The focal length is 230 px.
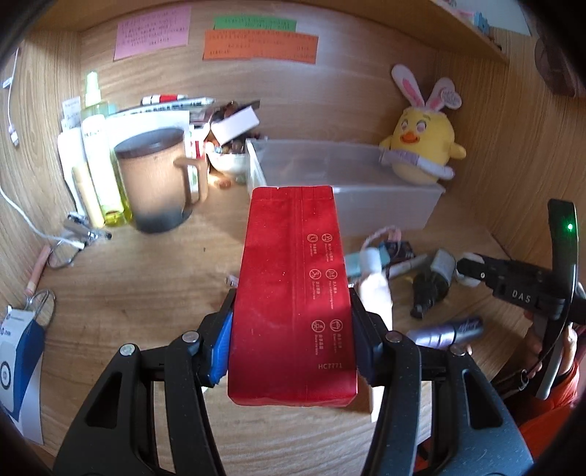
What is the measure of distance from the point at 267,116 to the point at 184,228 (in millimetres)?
270

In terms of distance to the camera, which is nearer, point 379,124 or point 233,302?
point 233,302

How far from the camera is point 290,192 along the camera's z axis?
0.471ft

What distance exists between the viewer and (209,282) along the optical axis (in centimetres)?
20.6

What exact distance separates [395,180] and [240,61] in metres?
0.354

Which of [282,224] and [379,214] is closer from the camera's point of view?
[282,224]

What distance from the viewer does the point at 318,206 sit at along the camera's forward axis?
136 mm

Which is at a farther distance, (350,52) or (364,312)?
(350,52)

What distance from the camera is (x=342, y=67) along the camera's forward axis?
1.154 feet

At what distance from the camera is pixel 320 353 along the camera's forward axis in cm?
8.1

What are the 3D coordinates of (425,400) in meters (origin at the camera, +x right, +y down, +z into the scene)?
(0.110, 0.134, 0.123)

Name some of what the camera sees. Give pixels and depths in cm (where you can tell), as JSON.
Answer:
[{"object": "clear plastic bin", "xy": [344, 190]}, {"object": "flat red pouch", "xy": [293, 289], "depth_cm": 10.2}, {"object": "lidded mug", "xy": [154, 183], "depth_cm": 20.4}]

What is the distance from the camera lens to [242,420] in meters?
0.114

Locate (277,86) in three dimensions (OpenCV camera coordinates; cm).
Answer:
(-2.7, -28.3, 35.5)

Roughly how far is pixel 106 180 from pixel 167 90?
0.695ft

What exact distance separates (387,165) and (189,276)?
36.8cm

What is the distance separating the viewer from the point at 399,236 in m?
0.271

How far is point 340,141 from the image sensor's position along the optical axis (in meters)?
0.465
